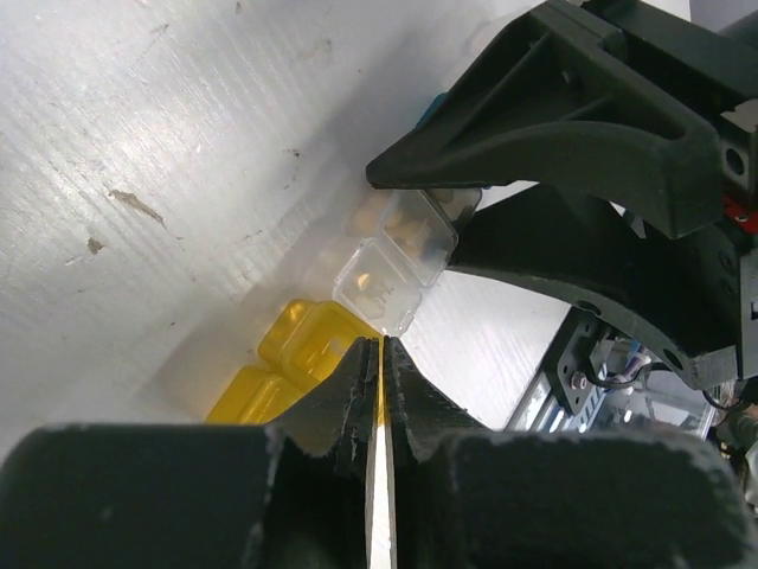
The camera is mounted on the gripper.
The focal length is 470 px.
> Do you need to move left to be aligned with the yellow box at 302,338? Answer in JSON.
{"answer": true}
